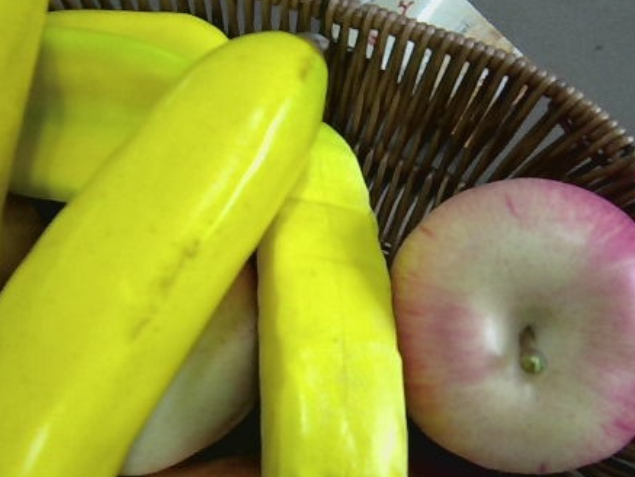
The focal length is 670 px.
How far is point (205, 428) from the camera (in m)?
0.19
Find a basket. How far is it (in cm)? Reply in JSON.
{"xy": [441, 114], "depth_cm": 22.7}
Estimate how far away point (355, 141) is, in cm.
24.5
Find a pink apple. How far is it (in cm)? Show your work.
Position in the image: (538, 307)
Opposite edges: (519, 179), (557, 471)
Span in pixels = √((557 − 519)² + (471 − 179)²) = 294 px
Physical span ≈ 7.7 cm
Depth = focal length × physical span / span in pixels = 670 × 7.7 / 294 = 17.5 cm
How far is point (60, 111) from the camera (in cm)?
19.2
